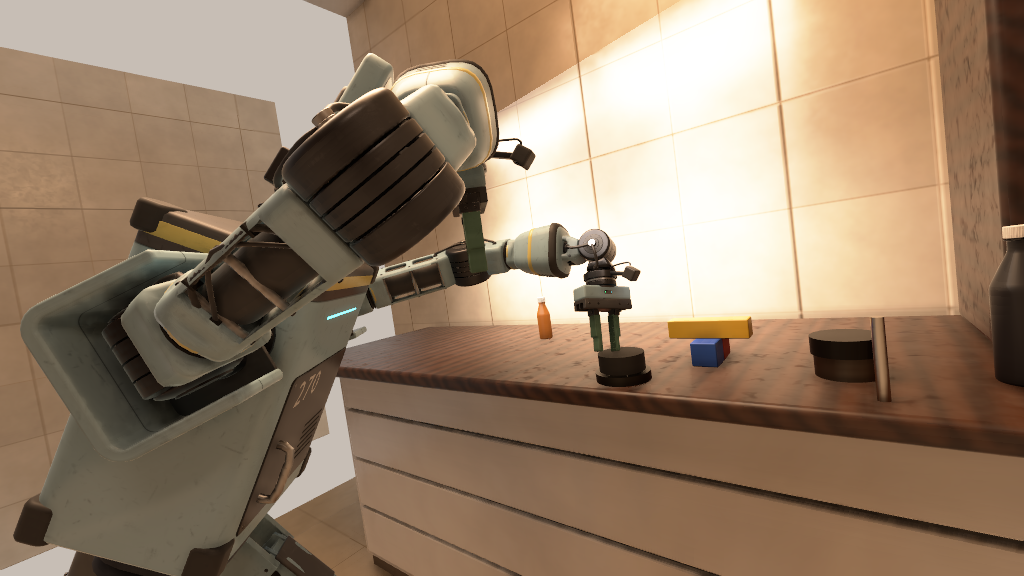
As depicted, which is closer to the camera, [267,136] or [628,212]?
[628,212]

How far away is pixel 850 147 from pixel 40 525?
67.72 inches

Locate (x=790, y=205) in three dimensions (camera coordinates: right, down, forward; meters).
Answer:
(0.796, -0.236, 1.206)

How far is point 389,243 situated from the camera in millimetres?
280

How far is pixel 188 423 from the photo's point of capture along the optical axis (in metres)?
0.421

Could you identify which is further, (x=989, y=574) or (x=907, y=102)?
(x=907, y=102)

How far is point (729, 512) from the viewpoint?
812 millimetres

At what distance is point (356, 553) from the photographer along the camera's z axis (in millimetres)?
1839

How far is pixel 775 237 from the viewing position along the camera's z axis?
48.75 inches

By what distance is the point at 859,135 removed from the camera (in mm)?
1095

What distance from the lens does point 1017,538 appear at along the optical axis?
579 mm

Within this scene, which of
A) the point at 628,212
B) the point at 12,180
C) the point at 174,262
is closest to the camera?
the point at 174,262

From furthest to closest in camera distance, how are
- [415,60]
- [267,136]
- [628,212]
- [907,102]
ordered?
[267,136] → [415,60] → [628,212] → [907,102]

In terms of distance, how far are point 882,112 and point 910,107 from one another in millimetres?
51

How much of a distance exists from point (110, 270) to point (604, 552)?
1.068 m

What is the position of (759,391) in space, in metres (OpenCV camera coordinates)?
(0.406, 0.170, 0.693)

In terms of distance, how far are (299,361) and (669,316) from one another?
121.2cm

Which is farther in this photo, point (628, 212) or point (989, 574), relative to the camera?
point (628, 212)

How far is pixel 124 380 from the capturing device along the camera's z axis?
0.466 meters

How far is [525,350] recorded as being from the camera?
4.178 ft

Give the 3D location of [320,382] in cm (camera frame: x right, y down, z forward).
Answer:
(-33.4, 16.5, 73.7)

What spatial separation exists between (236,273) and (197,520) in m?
0.416

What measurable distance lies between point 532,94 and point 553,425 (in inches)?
50.54
